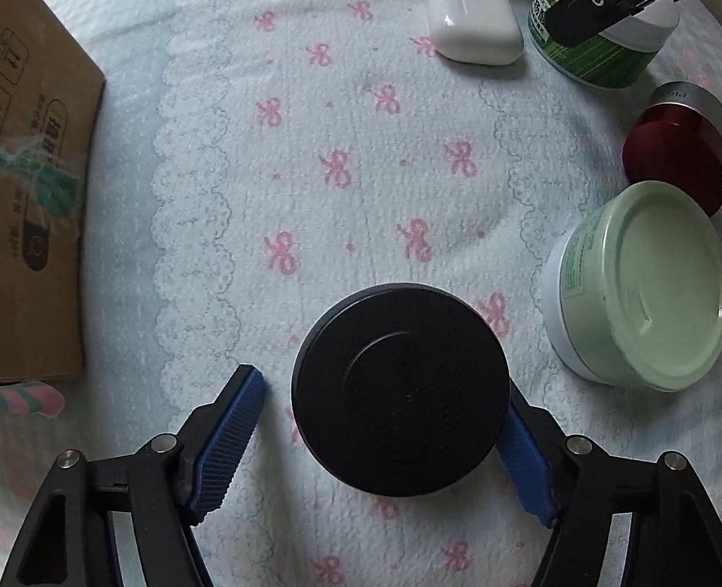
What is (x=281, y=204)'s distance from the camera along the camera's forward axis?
0.128m

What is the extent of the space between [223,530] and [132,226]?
129mm

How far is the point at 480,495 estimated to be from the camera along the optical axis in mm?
109

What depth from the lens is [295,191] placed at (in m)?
0.128

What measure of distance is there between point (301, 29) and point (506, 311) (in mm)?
156

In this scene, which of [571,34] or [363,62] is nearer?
[571,34]

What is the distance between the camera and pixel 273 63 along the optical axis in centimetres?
13.5

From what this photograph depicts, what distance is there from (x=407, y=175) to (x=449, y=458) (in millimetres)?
97

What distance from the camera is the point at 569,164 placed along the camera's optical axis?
0.125 meters

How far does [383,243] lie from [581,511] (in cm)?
10.1

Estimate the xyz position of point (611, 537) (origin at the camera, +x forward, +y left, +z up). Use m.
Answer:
(0.098, -0.103, -0.105)

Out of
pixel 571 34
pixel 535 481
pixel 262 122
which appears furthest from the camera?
pixel 262 122

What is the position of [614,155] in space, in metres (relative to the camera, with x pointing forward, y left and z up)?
(0.125, -0.113, 0.061)

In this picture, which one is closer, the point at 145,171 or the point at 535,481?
the point at 535,481

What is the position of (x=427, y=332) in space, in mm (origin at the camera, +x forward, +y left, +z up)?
(79, -15, -9)

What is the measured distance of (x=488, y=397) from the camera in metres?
0.079

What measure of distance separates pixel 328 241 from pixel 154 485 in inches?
3.70

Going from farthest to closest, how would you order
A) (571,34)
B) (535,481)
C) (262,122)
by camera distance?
1. (262,122)
2. (571,34)
3. (535,481)

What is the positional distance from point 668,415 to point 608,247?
93 millimetres

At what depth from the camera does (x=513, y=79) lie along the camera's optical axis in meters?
0.130

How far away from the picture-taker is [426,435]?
0.255 feet

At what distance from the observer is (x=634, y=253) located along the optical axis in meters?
0.084

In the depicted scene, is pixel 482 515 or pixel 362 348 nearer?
pixel 362 348
